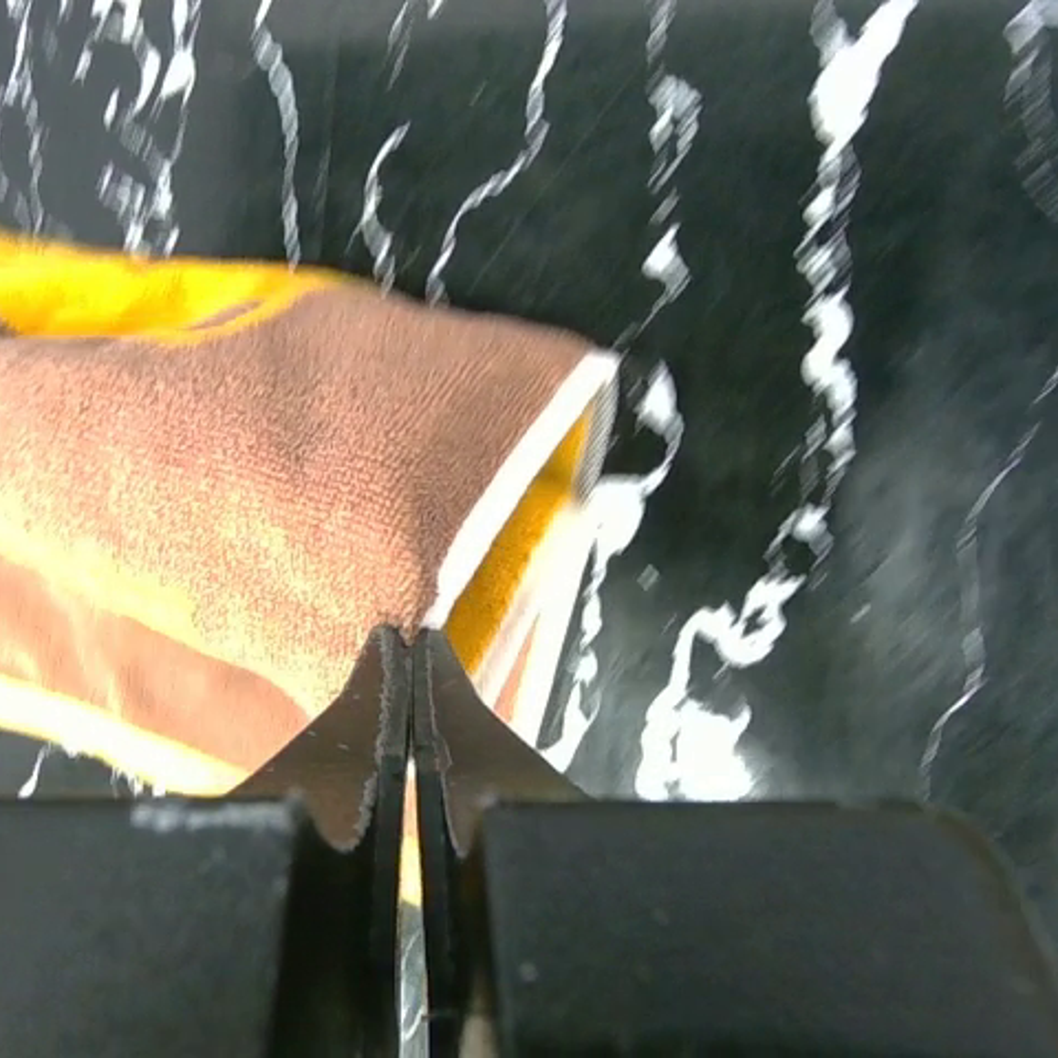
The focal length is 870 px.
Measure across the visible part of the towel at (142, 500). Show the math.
True span ~ 15.7 cm
Edge pixels: (108, 761), (175, 260)
Span in pixels = sqrt((175 - 108)**2 + (761 - 260)**2) = 505 px
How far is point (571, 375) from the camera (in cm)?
16.9
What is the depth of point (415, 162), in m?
0.222
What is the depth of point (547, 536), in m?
0.183
